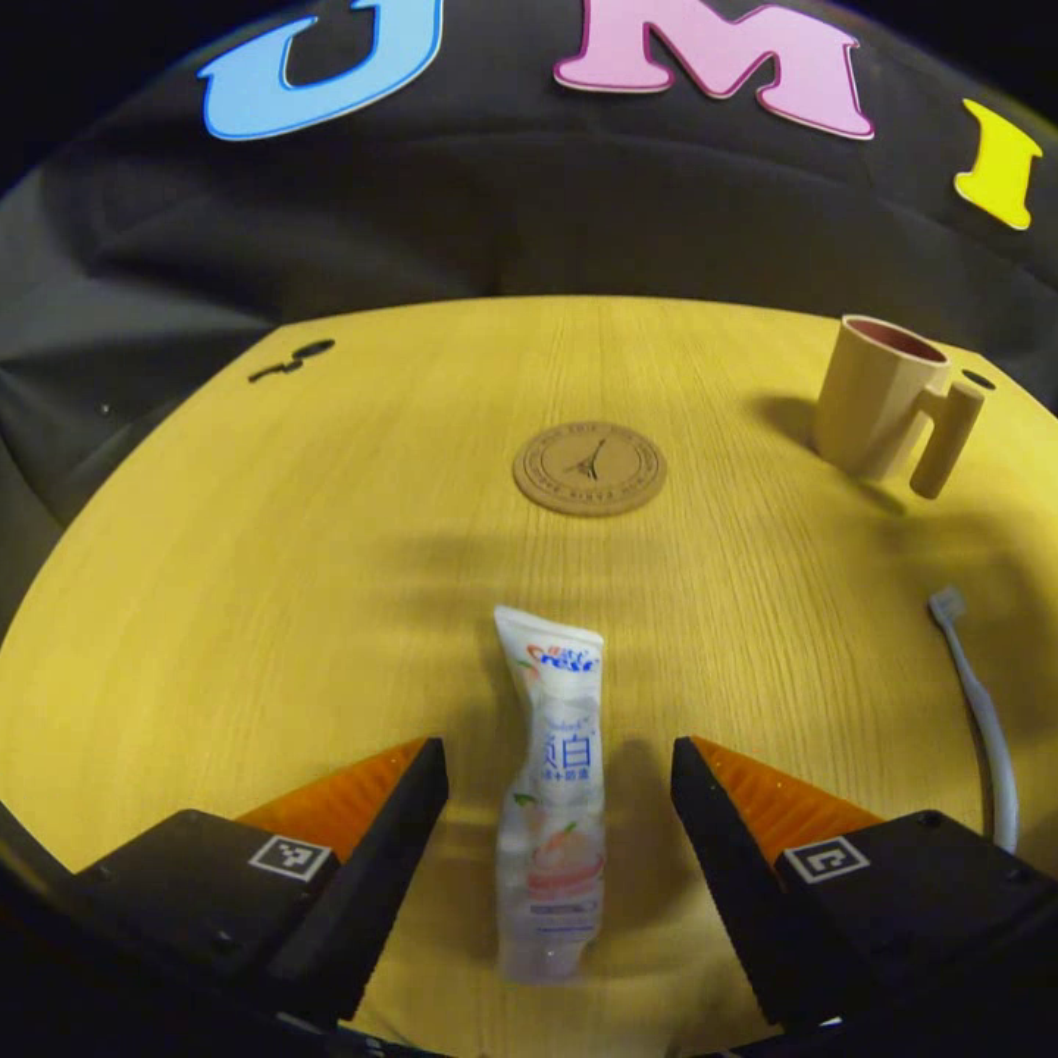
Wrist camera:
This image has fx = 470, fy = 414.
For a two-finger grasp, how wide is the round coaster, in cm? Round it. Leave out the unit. 9
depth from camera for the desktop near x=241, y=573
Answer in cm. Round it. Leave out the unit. 22
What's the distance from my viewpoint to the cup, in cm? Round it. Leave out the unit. 23
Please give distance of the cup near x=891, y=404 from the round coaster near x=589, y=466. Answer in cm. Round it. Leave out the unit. 20
